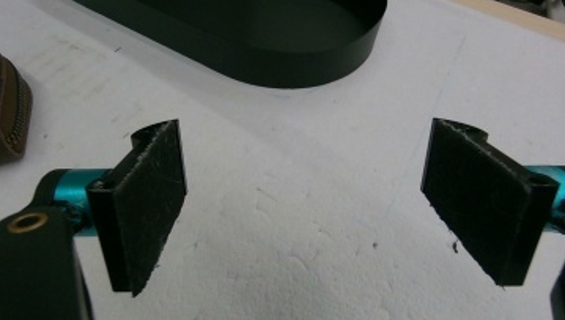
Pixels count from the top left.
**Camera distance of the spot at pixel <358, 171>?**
19.3 cm, roughly.

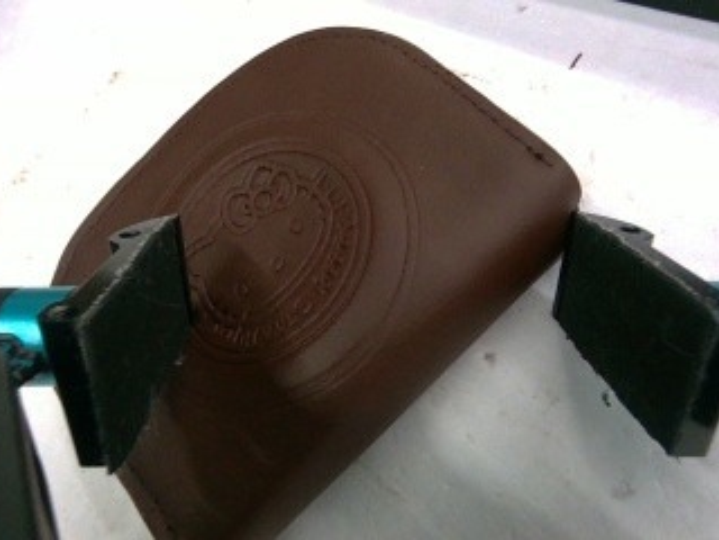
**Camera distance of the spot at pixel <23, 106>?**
19.4 cm, roughly.

